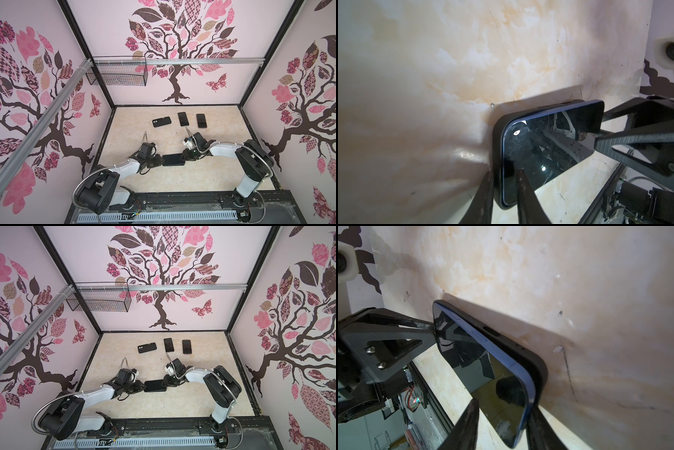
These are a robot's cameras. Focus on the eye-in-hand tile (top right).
<question>how far sideways is the phone case at [496, 152] from the tool tip</question>
<answer>0.2 in to the left</answer>
